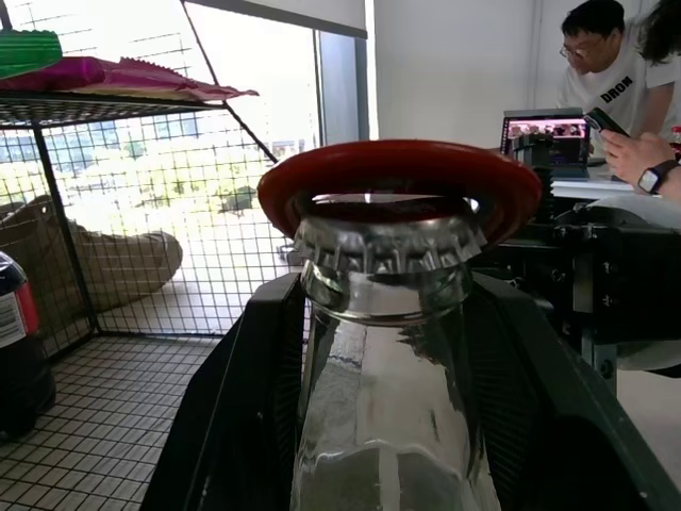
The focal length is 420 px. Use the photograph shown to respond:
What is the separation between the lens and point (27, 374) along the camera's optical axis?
0.273m

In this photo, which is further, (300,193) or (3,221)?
(3,221)

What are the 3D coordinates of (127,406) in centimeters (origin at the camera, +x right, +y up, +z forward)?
(-15.7, -11.1, 30.4)

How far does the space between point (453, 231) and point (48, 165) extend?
0.435 metres

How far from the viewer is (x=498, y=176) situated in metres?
0.063

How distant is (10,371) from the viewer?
10.46 inches

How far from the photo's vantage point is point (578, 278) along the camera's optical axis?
0.465 ft

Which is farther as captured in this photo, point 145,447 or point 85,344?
point 85,344

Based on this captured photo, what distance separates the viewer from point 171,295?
1.633 ft

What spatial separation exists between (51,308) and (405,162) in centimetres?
43.6

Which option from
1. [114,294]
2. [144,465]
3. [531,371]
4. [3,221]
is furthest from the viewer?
[114,294]

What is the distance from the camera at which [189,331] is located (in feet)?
1.343

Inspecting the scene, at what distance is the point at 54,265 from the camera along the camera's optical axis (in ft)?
1.292

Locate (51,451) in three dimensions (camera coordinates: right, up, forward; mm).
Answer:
(-184, -126, 262)

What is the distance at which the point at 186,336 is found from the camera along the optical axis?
1.315 feet

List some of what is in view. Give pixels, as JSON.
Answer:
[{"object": "metal cap", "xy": [385, 246]}]

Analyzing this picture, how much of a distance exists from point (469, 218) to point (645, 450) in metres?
0.042
